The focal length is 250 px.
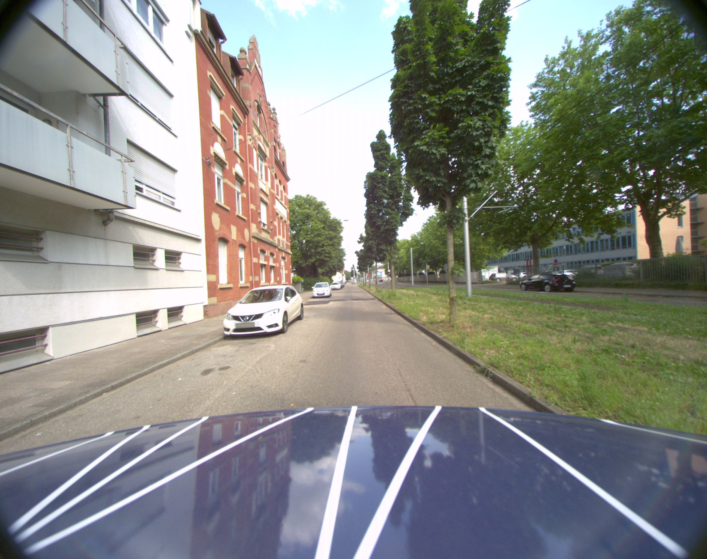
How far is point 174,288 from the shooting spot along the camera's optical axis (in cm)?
909

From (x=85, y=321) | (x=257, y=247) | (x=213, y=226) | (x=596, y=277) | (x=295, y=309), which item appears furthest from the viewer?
(x=596, y=277)

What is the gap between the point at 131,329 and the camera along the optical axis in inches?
284

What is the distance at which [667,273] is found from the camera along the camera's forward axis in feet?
51.9

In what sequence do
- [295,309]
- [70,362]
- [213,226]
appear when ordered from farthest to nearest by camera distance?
1. [213,226]
2. [295,309]
3. [70,362]

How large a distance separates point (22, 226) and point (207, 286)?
20.8ft

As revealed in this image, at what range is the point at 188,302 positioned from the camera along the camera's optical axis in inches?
388

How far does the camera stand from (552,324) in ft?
24.0

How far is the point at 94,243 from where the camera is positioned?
20.7ft

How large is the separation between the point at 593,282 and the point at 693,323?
56.2ft

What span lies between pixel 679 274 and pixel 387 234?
719 inches

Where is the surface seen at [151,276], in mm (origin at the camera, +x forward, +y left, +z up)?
(8101, 6627, 189)

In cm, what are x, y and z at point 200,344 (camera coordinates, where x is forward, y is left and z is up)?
(710, 441, -177)

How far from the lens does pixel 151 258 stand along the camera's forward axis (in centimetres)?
816

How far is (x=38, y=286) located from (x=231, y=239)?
28.6 ft

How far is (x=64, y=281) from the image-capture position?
18.5 feet

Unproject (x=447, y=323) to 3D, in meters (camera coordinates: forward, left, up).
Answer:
(7.57, -2.82, -1.27)

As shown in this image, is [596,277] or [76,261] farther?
[596,277]

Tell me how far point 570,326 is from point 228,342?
9.45 metres

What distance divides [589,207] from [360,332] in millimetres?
24085

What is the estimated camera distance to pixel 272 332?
722cm

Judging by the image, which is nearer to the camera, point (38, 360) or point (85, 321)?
point (38, 360)

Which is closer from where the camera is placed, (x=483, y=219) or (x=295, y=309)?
(x=295, y=309)
